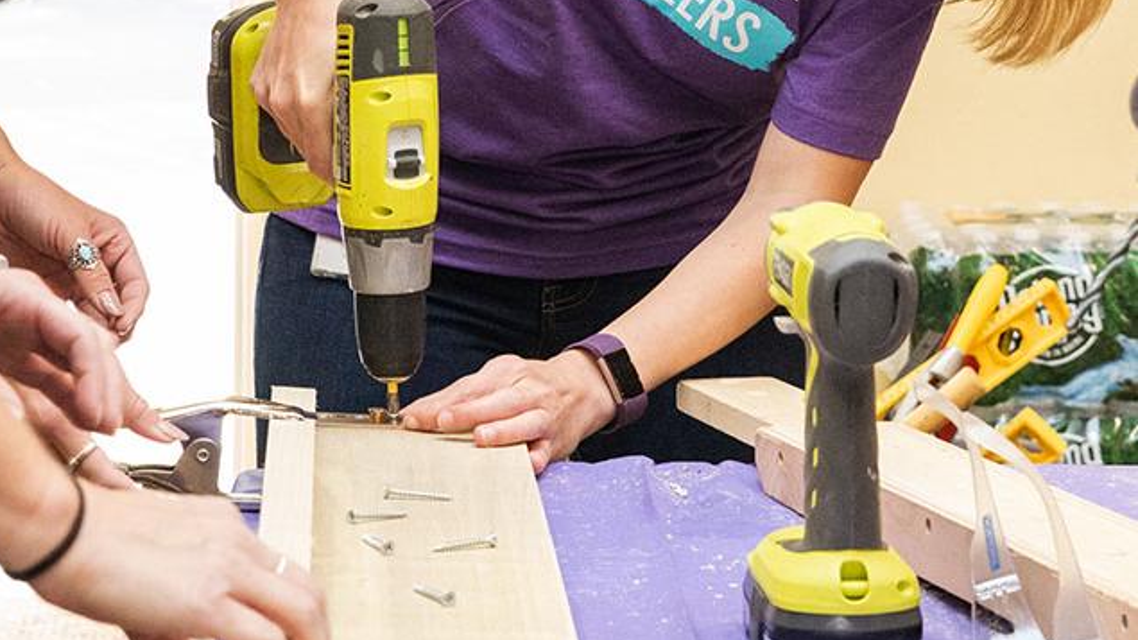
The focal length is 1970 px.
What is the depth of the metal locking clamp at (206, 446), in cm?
164.8
